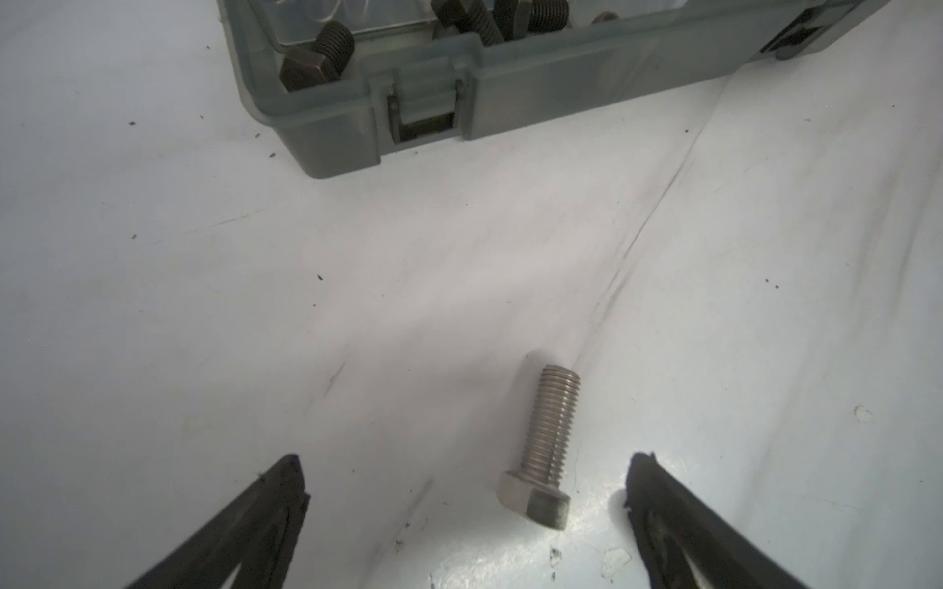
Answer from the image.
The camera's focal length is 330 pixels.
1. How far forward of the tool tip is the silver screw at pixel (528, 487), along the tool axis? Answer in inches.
0.3 in.
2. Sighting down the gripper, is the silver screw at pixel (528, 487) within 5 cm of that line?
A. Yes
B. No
A
